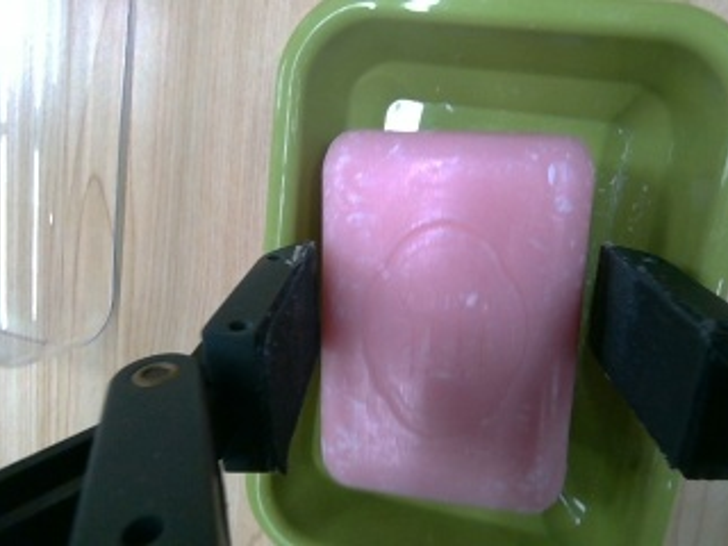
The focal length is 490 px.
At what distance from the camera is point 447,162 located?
75 mm

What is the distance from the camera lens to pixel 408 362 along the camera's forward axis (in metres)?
0.08

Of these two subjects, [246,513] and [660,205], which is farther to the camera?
[246,513]

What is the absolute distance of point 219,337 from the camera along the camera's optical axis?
0.223ft

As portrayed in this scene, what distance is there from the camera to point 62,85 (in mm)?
156

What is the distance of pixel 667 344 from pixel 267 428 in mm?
60

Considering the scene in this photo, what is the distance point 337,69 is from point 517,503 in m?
0.09

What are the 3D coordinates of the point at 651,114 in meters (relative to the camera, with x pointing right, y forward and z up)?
(0.062, 0.101, 0.034)

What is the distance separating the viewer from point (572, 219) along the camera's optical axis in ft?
0.23

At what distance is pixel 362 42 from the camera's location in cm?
10.1

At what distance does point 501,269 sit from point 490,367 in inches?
0.63

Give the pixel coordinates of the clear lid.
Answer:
[14,171]

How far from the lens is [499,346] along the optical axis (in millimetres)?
77

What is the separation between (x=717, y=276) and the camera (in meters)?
0.08

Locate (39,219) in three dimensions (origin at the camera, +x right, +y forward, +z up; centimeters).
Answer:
(-10.3, 16.6, 1.7)

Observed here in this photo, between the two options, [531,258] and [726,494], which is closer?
[531,258]

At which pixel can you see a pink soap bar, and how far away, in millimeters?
(453,305), 77 millimeters

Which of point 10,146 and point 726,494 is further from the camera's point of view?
point 10,146

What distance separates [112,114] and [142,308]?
0.194 ft
